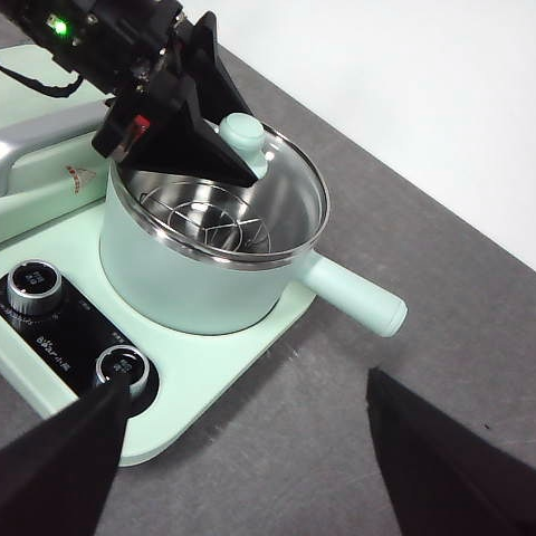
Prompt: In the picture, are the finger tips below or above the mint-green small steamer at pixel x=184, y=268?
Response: Below

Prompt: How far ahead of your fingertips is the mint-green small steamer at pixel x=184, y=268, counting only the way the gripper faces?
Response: Approx. 18.9cm

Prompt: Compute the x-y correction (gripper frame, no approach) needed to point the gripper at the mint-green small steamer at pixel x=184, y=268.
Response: 4.0cm left, 4.3cm down

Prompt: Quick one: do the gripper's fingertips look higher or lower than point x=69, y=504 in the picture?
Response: Higher

